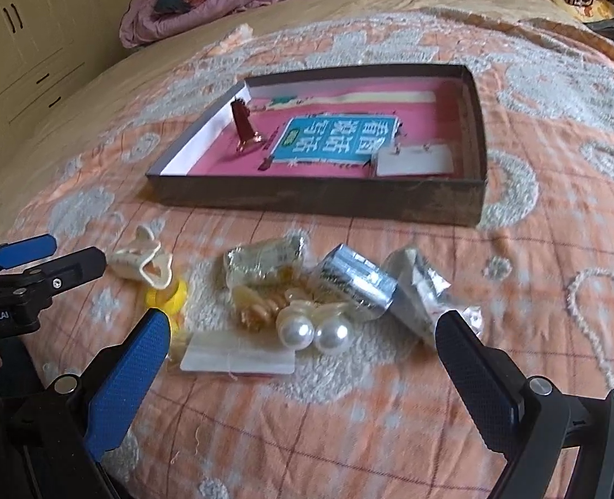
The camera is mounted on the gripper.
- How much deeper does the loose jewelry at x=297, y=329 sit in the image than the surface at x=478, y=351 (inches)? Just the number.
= 3.9
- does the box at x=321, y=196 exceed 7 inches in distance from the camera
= Yes
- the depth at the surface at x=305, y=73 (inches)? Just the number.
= 15.9
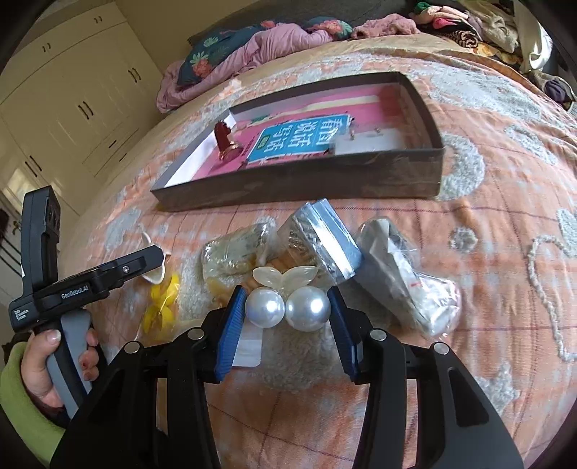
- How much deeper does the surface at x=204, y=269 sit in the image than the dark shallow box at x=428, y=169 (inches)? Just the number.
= 1.8
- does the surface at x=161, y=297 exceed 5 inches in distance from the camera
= Yes
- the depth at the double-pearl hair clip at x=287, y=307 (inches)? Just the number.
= 4.1
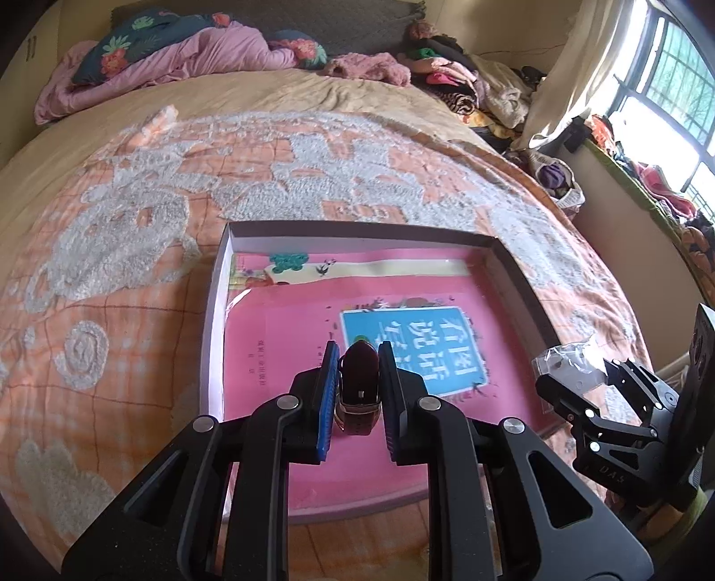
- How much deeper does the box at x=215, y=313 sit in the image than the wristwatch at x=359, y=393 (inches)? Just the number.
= 3.2
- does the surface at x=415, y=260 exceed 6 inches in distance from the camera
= Yes
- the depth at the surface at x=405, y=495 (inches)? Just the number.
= 5.3
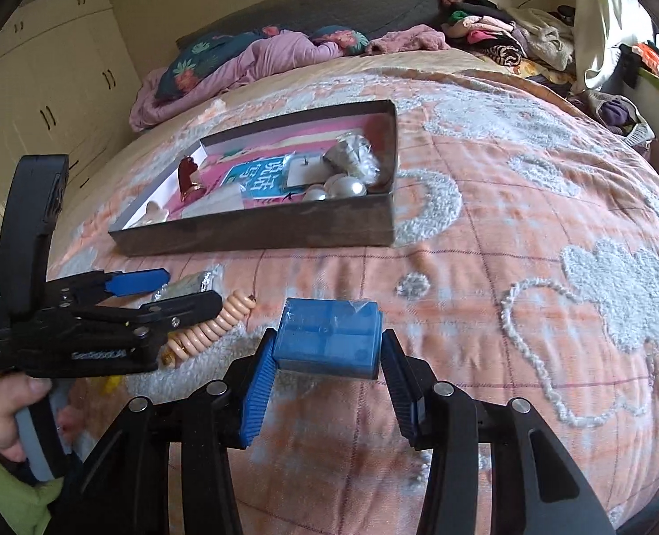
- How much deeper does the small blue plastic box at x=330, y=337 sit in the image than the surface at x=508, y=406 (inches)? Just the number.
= 1.7
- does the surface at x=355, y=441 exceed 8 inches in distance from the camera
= No
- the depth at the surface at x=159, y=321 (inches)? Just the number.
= 4.6
